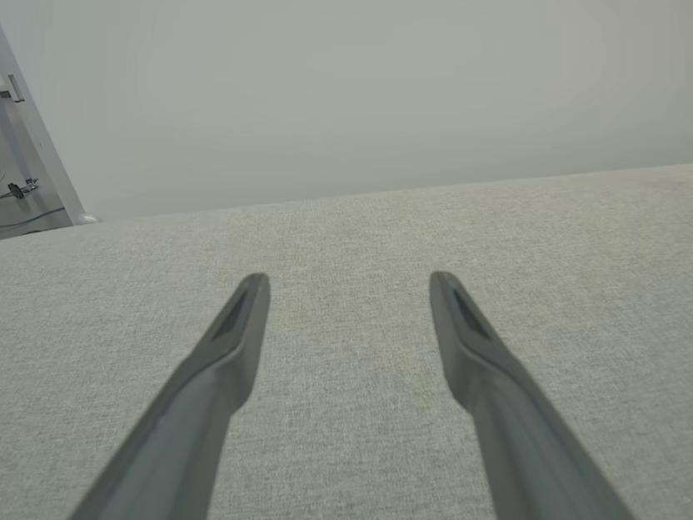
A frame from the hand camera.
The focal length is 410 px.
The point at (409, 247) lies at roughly 11.5 inches from the camera.
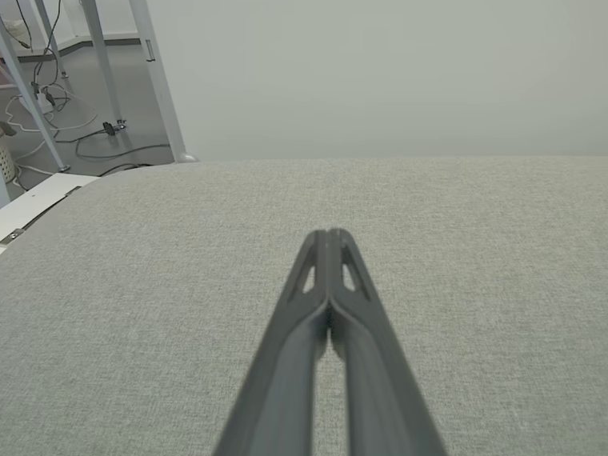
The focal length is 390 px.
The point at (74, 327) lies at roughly 11.3 inches from the camera.
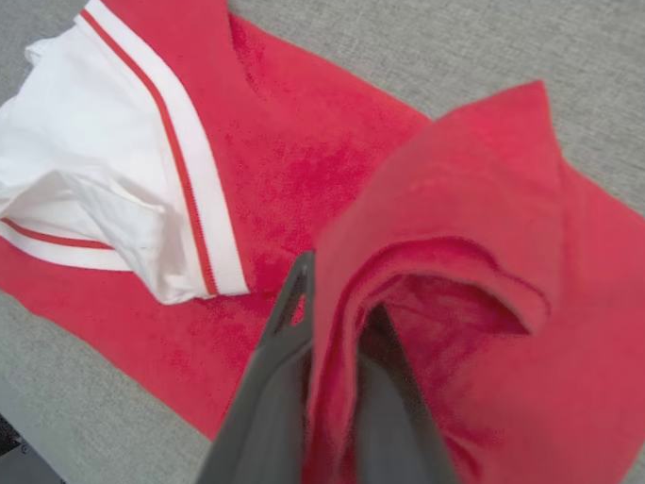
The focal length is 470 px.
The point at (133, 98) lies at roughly 7.8 inches from the camera.
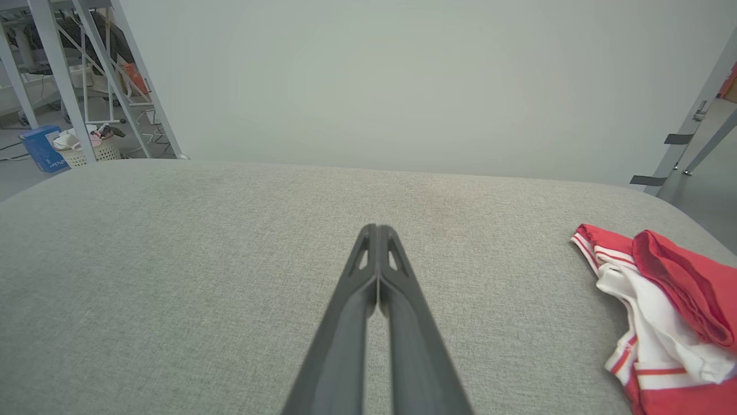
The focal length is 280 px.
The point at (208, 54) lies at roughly 25.0 inches from the camera.
